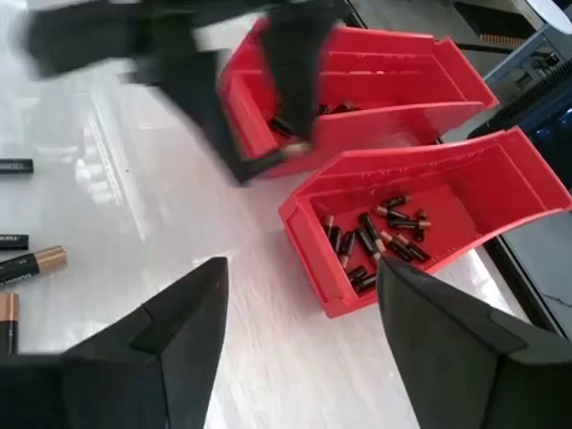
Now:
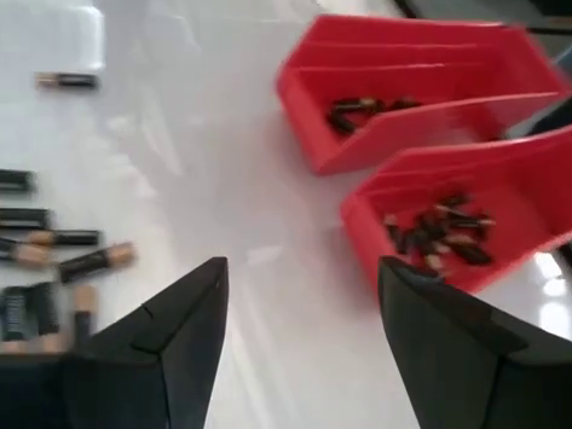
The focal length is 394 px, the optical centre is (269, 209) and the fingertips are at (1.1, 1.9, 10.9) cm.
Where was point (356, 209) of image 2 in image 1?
[297, 211]
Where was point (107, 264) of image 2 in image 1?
[32, 270]
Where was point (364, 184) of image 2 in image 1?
[305, 185]
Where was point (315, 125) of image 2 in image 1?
[256, 127]
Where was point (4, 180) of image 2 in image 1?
out of view
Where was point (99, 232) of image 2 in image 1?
[27, 237]
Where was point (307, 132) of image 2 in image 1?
[249, 134]
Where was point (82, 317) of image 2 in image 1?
[5, 327]
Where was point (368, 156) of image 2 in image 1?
[310, 158]
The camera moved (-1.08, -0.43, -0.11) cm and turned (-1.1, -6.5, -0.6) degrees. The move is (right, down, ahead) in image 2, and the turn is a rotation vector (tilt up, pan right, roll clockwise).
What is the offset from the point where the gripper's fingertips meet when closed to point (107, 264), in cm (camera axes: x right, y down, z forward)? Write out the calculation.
Same point in image 1: (32, 270)
Lens distortion: small
Corrected for the turn = (32, 270) rotated by (1.1, 6.5, 0.6) degrees = (89, 257)
Shift in x = 89 - 107 = -18 px
Pixels from centre = 89 - 269 = -180 px
Depth = (focal length * move right - pixels from centre * move ahead) / shift = (394 * (-1.08) - (-180) * (-0.11)) / (-18) = (-425.52 - 19.8) / (-18) = -445.32 / (-18) = 24.7 cm
Right of the camera = (x - centre x) * depth / focal length = (107 - 269) * 24.7 / 394 = -10.2 cm
Down from the camera = (y - centre y) * depth / focal length = (264 - 209) * 24.7 / 394 = 3.4 cm
From the fingertips = (right, down, depth) - fingertips = (-10.2, 3.4, 24.7) - (1.1, 1.9, 10.9) = (-11.3, 1.5, 13.8) cm
Between the fingers? no
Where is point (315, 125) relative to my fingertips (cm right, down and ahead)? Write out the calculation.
Same point in image 1: (256, 127)
Lens distortion: small
Corrected for the turn = (256, 127) rotated by (1.1, 6.5, 0.6) degrees = (302, 119)
Shift in x = 302 - 315 = -13 px
Pixels from centre = 302 - 269 = 33 px
Depth = (focal length * move right - pixels from centre * move ahead) / shift = (394 * (-1.08) - 33 * (-0.11)) / (-13) = (-425.52 - (-3.63)) / (-13) = -421.89 / (-13) = 32.5 cm
Right of the camera = (x - centre x) * depth / focal length = (315 - 269) * 32.5 / 394 = 3.8 cm
Down from the camera = (y - centre y) * depth / focal length = (125 - 209) * 32.5 / 394 = -6.9 cm
From the fingertips = (right, down, depth) - fingertips = (3.8, -6.9, 32.5) - (1.1, 1.9, 10.9) = (2.7, -8.8, 21.6) cm
Between the fingers? no
